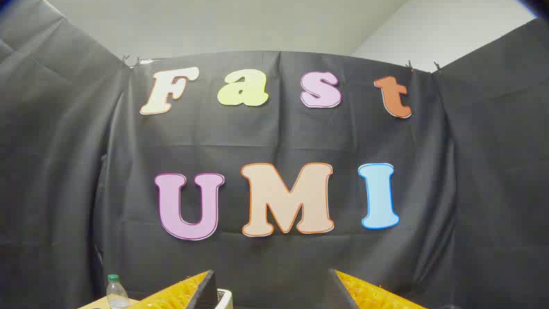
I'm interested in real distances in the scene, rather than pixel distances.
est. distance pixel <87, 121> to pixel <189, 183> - 29 inches
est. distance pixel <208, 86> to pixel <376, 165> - 36 inches
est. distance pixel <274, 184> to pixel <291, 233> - 9 inches
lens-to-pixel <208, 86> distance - 43 inches
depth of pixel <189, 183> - 36 inches
